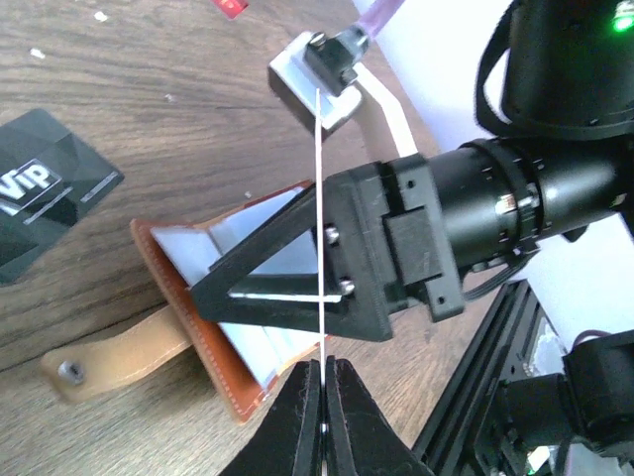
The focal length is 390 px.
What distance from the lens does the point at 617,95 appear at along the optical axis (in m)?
0.138

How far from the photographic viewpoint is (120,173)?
0.219 metres

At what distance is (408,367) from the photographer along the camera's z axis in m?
0.331

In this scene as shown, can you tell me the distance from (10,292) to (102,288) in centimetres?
3.6

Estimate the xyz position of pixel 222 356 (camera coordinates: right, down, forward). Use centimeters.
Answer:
(-4.3, 5.0, 16.8)

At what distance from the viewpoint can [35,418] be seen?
15.0 centimetres

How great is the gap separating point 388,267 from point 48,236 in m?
0.157

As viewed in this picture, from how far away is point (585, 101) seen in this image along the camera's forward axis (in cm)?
14.1

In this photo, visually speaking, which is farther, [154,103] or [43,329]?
[154,103]

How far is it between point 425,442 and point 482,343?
0.180 metres

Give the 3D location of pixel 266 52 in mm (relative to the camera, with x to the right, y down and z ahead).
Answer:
(-54, -189, 387)

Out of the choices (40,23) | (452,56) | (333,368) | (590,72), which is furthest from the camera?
(452,56)

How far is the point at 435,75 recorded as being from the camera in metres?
0.647

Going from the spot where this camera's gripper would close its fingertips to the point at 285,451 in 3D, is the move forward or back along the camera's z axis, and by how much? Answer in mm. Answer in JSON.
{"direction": "back", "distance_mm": 41}

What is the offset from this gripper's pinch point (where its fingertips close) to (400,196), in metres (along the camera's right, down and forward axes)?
(0.028, -0.050, 0.043)

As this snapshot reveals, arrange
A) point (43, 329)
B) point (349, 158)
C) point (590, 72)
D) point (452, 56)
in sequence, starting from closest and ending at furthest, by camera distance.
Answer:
point (590, 72) < point (43, 329) < point (349, 158) < point (452, 56)

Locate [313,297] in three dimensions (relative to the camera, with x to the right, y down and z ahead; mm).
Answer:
(-3, 23, 159)

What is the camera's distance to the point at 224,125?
0.297 metres

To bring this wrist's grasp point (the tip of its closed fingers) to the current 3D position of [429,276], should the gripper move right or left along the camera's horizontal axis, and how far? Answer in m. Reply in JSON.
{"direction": "right", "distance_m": 0.039}

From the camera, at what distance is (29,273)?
0.554ft

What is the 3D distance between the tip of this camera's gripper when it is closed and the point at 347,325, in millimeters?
55

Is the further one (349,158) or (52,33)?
(349,158)

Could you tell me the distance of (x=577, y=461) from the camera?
480 mm

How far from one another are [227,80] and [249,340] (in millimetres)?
228

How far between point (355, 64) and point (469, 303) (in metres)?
0.379

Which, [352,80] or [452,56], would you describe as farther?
[452,56]

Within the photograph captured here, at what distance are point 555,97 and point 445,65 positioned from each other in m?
0.556
